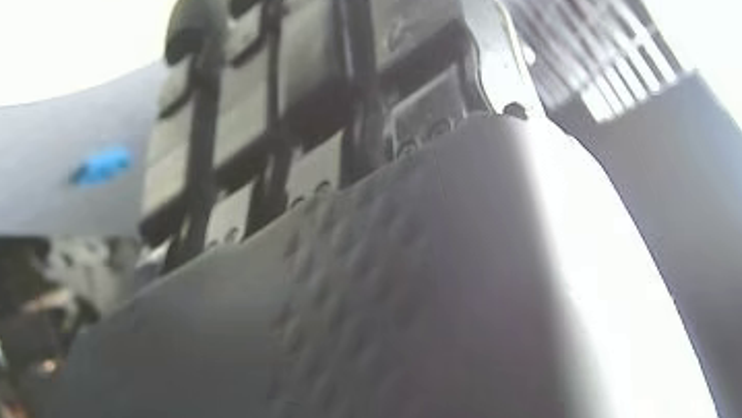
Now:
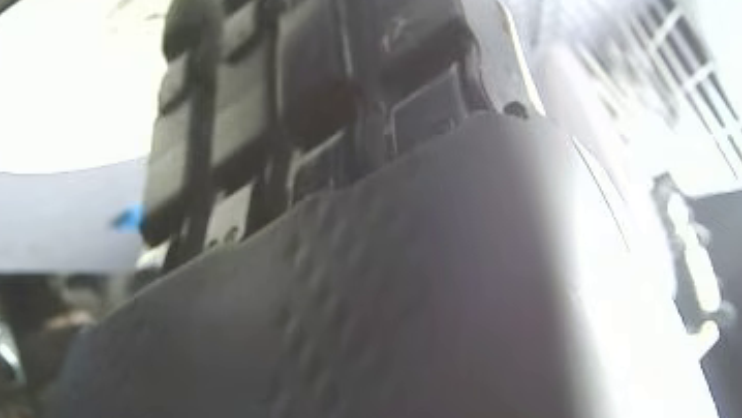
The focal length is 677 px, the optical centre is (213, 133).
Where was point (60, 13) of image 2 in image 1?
out of view
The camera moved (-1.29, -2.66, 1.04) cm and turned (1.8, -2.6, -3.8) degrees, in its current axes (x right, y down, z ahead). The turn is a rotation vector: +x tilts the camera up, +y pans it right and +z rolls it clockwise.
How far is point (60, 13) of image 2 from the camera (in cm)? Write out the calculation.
In image 1: out of view, so can't triangulate
Estimated depth ~ 24.3 cm
